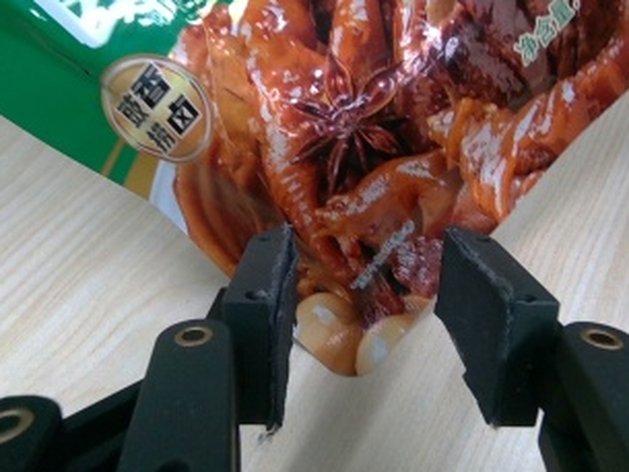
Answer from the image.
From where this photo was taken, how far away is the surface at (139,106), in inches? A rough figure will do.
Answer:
4
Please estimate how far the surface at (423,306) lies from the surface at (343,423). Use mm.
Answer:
42
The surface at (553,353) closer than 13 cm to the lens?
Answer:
Yes.
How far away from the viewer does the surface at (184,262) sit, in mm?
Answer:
154
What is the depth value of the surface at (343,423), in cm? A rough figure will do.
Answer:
13
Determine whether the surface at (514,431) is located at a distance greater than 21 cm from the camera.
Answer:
No.
